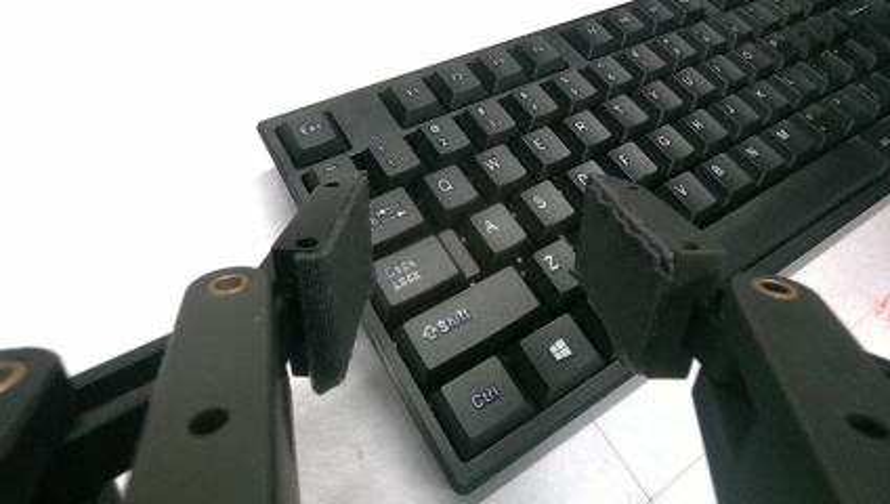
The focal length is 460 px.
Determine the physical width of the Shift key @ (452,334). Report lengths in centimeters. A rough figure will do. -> 2 cm
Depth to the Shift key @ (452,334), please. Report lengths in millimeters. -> 118 mm
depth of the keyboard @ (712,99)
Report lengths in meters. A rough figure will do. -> 0.18 m
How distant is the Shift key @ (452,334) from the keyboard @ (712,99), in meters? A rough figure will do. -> 0.15 m
